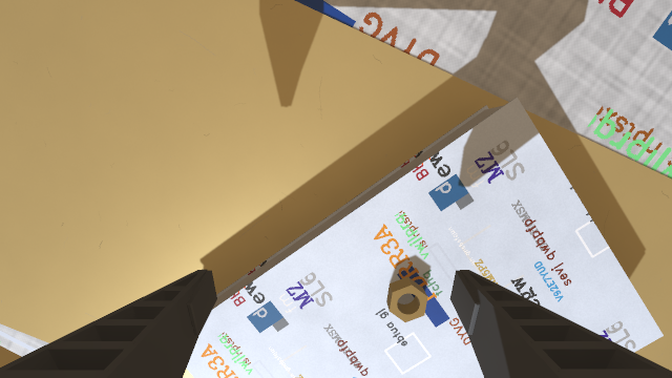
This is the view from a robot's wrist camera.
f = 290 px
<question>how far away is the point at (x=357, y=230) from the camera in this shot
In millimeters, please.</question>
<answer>135 mm</answer>
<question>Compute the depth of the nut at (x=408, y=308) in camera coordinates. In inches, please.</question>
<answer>5 in</answer>
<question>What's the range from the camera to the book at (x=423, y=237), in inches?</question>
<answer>5 in</answer>
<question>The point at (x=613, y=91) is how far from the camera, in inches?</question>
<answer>6 in</answer>
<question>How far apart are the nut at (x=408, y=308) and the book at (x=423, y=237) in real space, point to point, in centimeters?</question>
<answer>3 cm</answer>
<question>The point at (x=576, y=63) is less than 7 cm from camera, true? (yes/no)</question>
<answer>No</answer>
